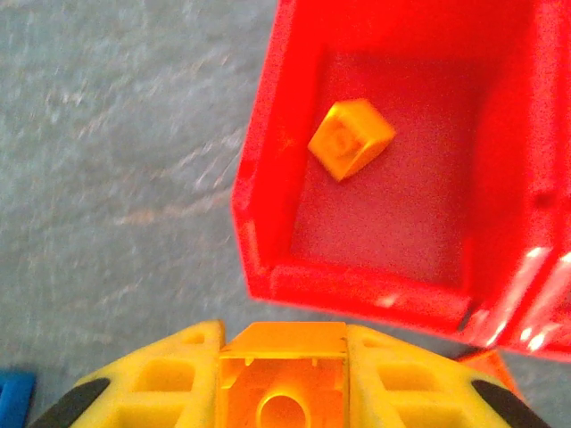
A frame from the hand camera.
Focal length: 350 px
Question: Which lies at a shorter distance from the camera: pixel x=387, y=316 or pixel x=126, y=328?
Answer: Pixel x=387, y=316

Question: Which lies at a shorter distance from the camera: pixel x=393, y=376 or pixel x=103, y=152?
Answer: Pixel x=393, y=376

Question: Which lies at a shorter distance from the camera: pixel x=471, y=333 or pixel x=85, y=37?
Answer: Pixel x=471, y=333

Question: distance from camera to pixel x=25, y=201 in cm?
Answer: 26.8 centimeters

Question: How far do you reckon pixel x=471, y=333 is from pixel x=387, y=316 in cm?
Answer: 3.7 centimeters

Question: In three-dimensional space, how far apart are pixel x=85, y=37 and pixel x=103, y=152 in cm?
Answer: 11.4 centimeters

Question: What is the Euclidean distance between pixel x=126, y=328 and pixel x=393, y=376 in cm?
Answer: 20.7 centimeters

